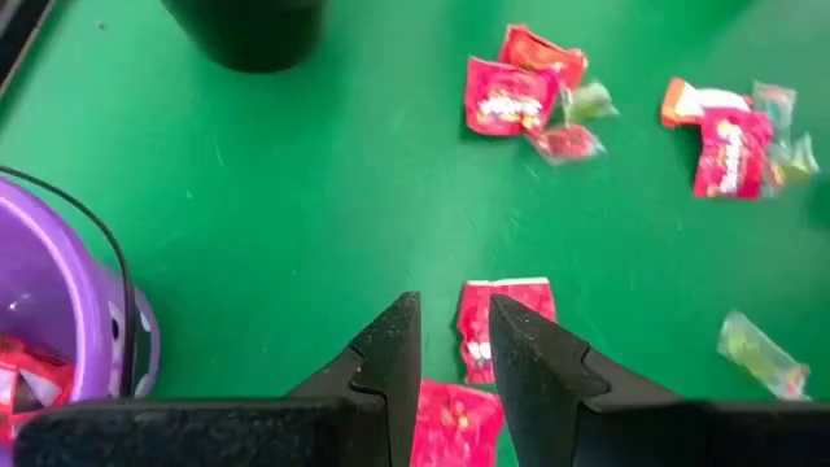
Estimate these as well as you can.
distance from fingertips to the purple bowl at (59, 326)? ~11.0 inches
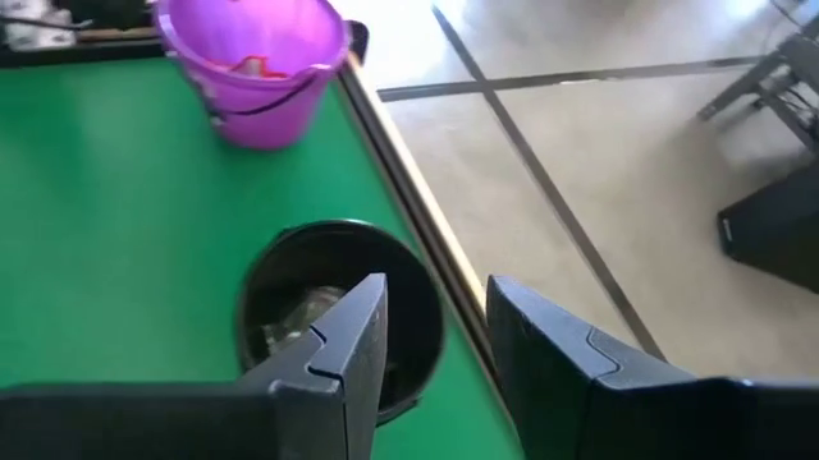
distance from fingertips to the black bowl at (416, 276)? ~8.9 inches
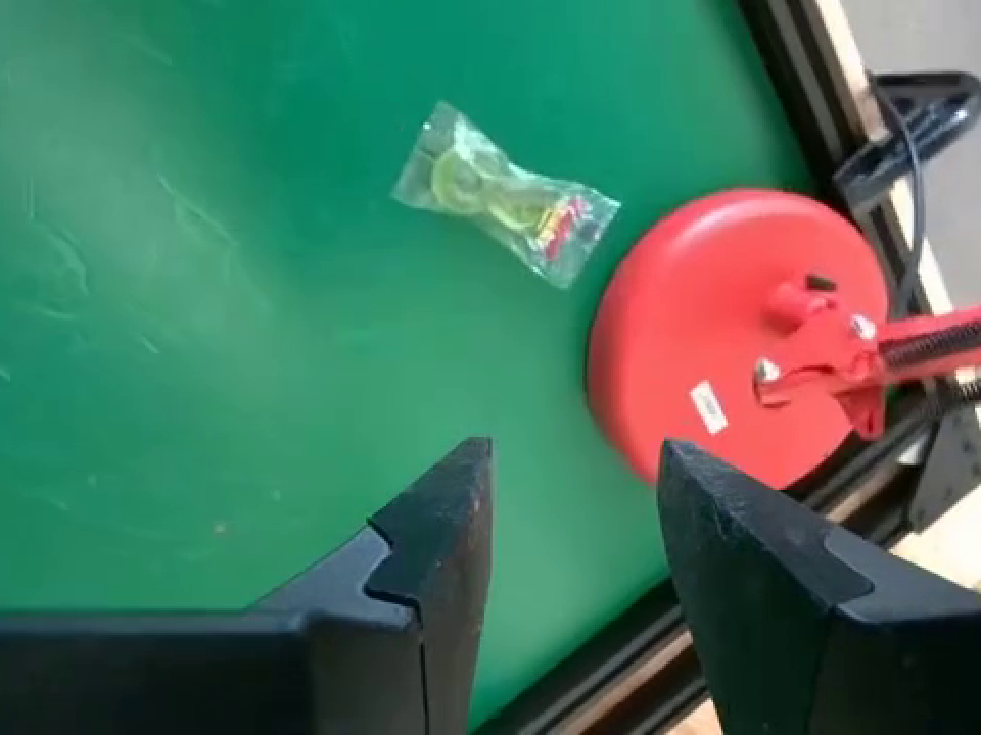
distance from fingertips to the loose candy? ~6.7 inches
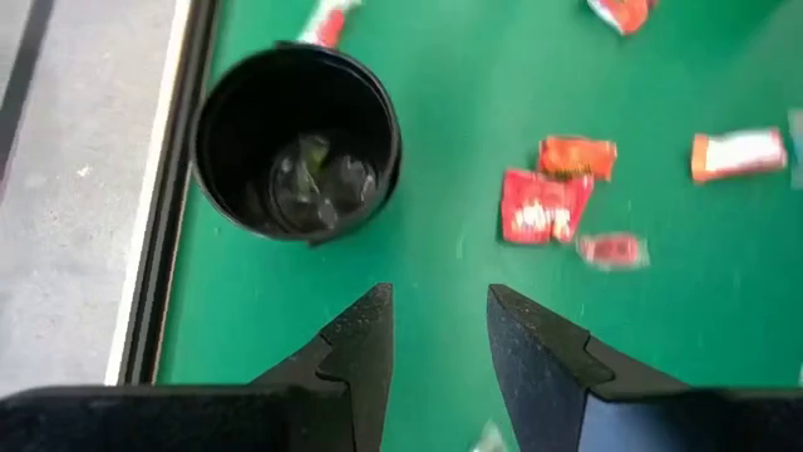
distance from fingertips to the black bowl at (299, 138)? ~12.5 inches
